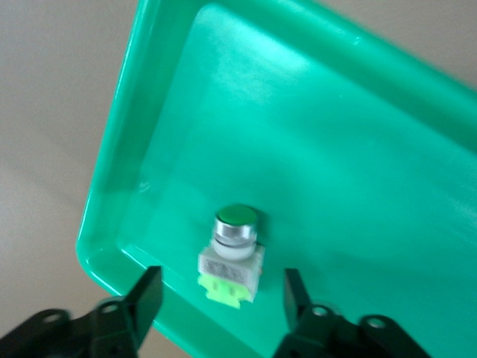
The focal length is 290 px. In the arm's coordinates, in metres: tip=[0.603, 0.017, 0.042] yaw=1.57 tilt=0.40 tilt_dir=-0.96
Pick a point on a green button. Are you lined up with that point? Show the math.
Green button: pixel (232, 256)
Spot straight below the gripper: (235, 270)
Gap right in the image ≈ -0.003 m
Gap up in the image ≈ 0.008 m
Image right, in the arm's axes = (cos(yaw), sin(yaw)) = (cos(1.57), sin(1.57)) = (0.001, 1.000)
Image up, in the arm's axes = (-sin(yaw), cos(yaw)) = (-1.000, 0.001)
Move = gap right × image right + gap up × image up = -0.003 × (0.001, 1.000) + 0.008 × (-1.000, 0.001) = (-0.008, -0.003) m
New position = tip + move = (0.603, 0.017) + (-0.008, -0.003) = (0.595, 0.014) m
Distance to move = √((-0.008)² + (-0.003)²) = 0.009 m
Lined up (within 0.02 m)? 0.009 < 0.02, so yes
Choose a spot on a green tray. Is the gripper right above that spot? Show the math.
Green tray: pixel (335, 148)
Spot straight below the gripper: (235, 270)
Gap right in the image ≈ 0.054 m
Gap up in the image ≈ 0.076 m
Image right, in the arm's axes = (cos(yaw), sin(yaw)) = (cos(1.57), sin(1.57)) = (0.001, 1.000)
Image up, in the arm's axes = (-sin(yaw), cos(yaw)) = (-1.000, 0.001)
Move = gap right × image right + gap up × image up = 0.054 × (0.001, 1.000) + 0.076 × (-1.000, 0.001) = (-0.076, 0.054) m
New position = tip + move = (0.603, 0.017) + (-0.076, 0.054) = (0.527, 0.071) m
Distance to move = √((-0.076)² + 0.054²) = 0.093 m
Lined up (within 0.02 m)? 0.093 ≥ 0.02, so no
